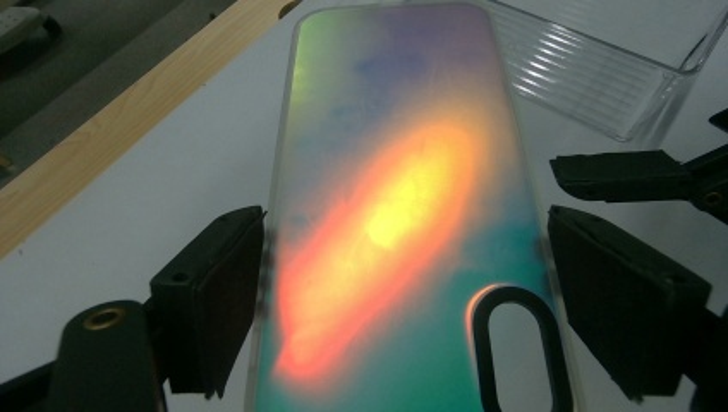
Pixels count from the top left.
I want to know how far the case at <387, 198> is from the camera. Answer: approximately 90 mm
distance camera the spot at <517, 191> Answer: approximately 88 mm
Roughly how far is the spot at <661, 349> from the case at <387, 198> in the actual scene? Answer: approximately 58 mm
